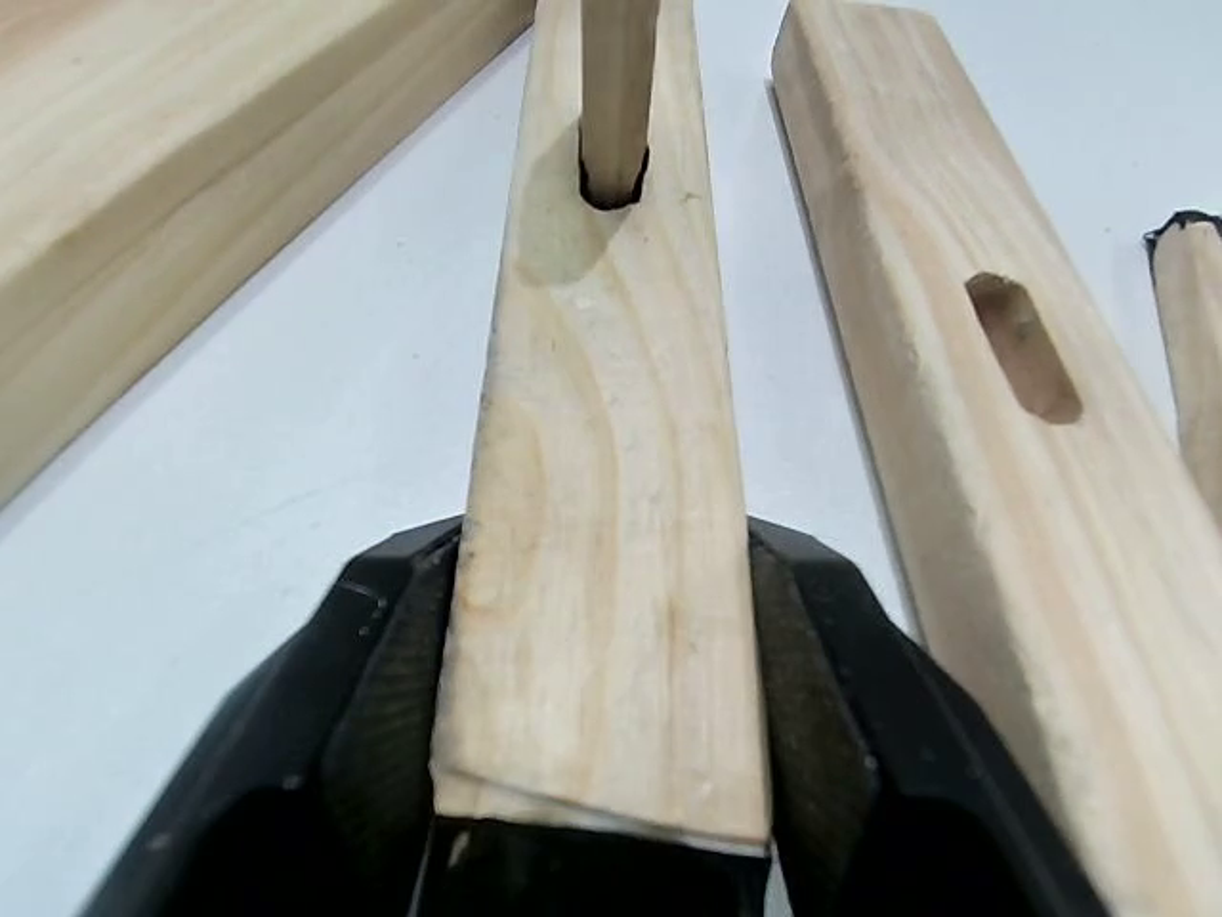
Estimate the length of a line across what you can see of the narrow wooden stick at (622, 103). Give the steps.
True size: about 1.0 cm
Edges: (583, 103), (650, 104)
Size in the image = sqrt((650 - 583)^2 + (104 - 103)^2) = 67 px
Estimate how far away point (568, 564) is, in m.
0.08
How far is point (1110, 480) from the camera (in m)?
0.09
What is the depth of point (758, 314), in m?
0.12
